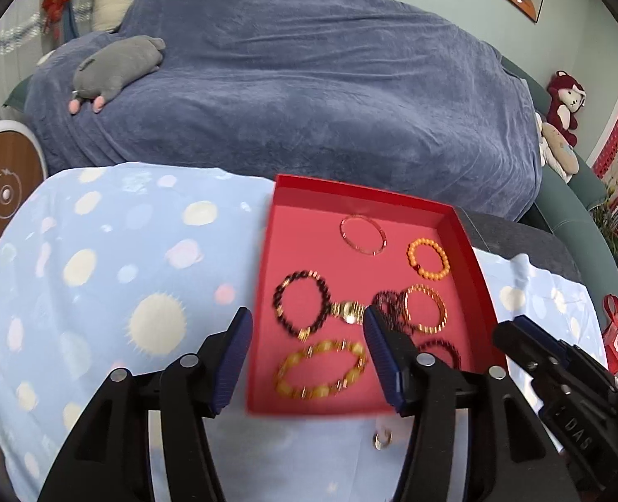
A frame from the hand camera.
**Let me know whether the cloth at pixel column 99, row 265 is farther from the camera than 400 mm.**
No.

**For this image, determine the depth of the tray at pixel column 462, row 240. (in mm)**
That's 280 mm.

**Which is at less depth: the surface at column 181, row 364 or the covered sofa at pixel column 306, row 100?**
Should be the surface at column 181, row 364.

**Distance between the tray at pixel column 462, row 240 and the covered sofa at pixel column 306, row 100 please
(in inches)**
I'd say 24.2 in.

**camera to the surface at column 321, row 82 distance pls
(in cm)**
76.9 cm.

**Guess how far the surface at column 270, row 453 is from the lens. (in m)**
Approximately 0.155 m.

